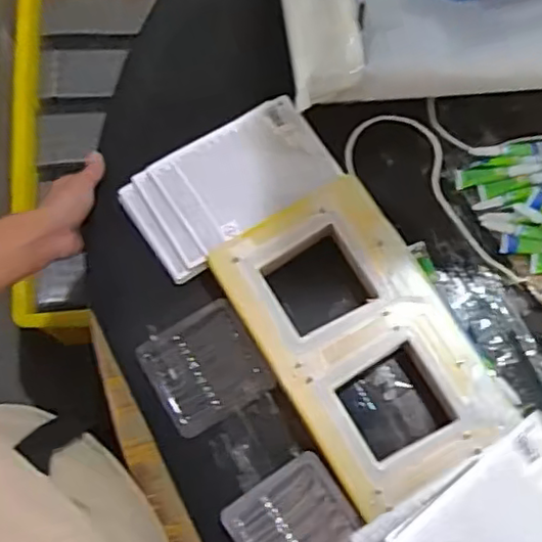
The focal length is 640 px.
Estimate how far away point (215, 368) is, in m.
0.616
